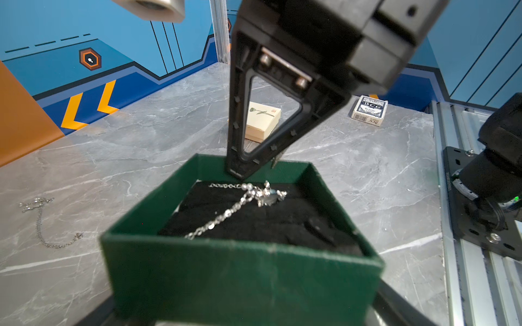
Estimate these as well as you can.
Does reaching the beige box at (263,117) mean moving the hand left or right?
A) left
B) right
Answer:
B)
How far should I advance the hand so its fingertips are level with the beige box at (263,117)?
A) 50.6 cm
B) 32.6 cm
Answer:
B)
